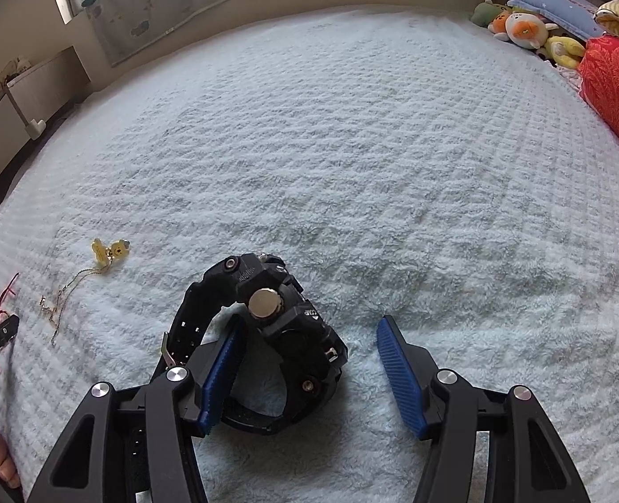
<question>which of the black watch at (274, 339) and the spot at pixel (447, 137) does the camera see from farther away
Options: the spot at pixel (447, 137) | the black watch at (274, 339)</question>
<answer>the spot at pixel (447, 137)</answer>
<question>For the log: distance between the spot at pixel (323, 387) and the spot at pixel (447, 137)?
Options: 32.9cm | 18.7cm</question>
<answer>18.7cm</answer>
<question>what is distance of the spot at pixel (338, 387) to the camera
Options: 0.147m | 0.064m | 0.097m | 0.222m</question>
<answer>0.097m</answer>
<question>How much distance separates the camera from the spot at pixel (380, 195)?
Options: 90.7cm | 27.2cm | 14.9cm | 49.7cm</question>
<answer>14.9cm</answer>
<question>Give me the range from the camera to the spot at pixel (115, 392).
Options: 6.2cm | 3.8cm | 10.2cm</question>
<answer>6.2cm</answer>
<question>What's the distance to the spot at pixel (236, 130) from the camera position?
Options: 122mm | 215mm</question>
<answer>215mm</answer>
